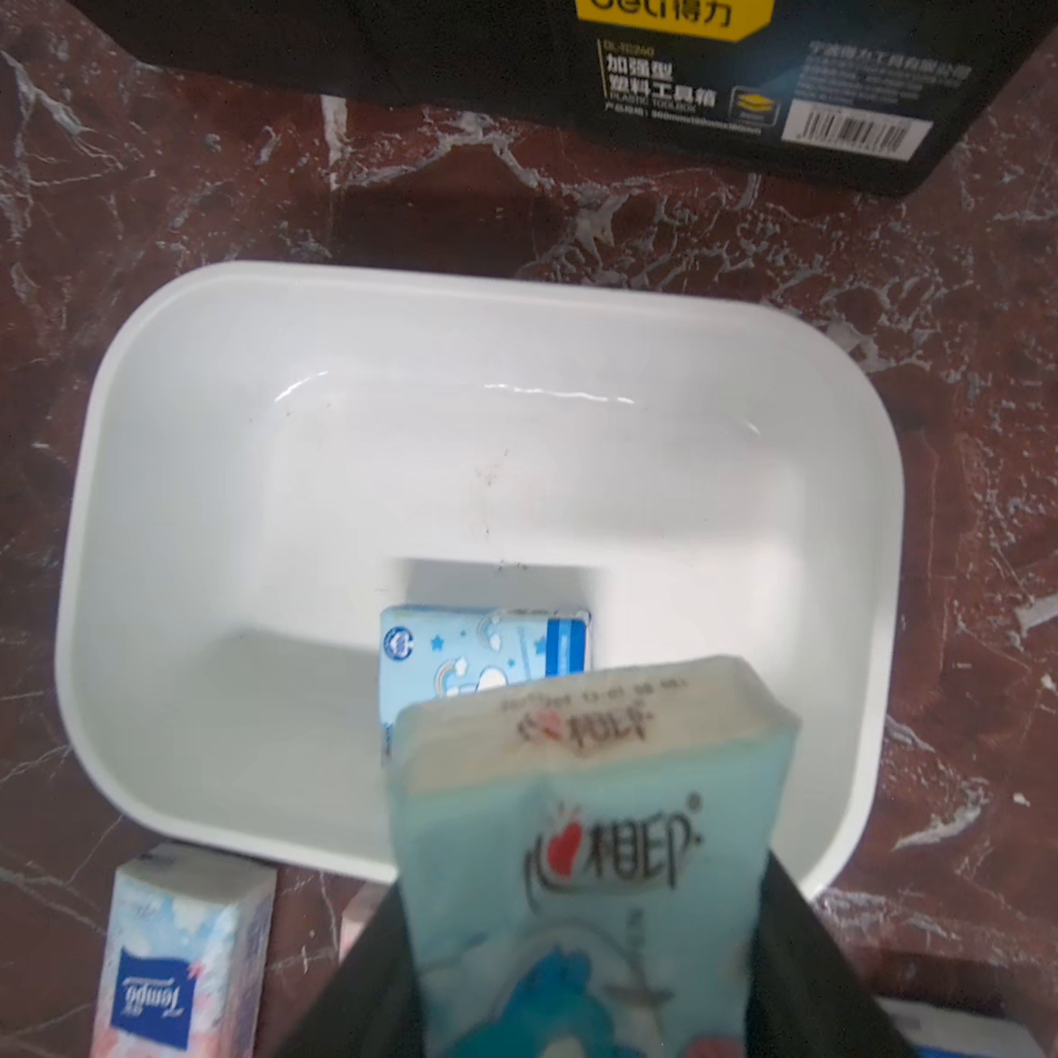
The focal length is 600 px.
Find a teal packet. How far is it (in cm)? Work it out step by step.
Location: (582, 798)
Edges: (396, 857), (767, 857)
Apparent size = 767 − 396 = 371 px
Real size ≈ 4.2 cm
Distance = focal length × real size ÷ apparent size = 600 × 4.2 ÷ 371 = 6.8 cm
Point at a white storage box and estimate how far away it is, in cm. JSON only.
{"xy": [362, 440], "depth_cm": 24.3}
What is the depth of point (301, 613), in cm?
24.3
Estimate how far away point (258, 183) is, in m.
0.257
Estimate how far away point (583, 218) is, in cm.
24.1
